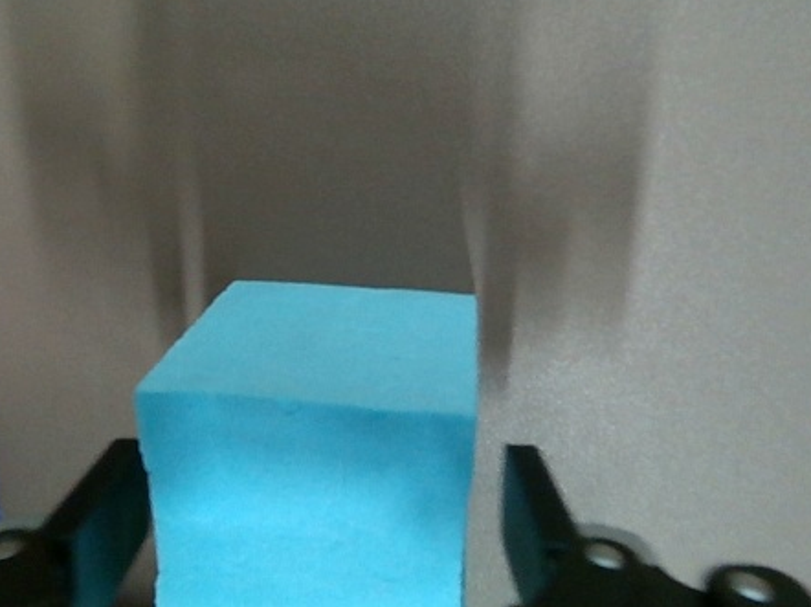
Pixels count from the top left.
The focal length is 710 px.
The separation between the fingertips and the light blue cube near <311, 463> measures 1.9 inches.
